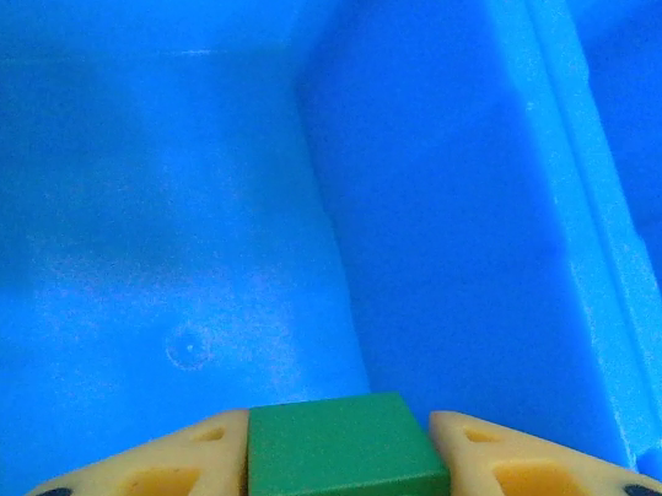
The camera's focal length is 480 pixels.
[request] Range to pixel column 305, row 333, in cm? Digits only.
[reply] 18.4
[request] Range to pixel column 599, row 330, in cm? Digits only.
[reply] 9.2
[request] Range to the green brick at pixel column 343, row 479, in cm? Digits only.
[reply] 6.8
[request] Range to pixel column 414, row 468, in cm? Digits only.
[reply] 7.0
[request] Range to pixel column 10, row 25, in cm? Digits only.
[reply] 15.6
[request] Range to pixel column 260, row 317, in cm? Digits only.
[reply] 18.0
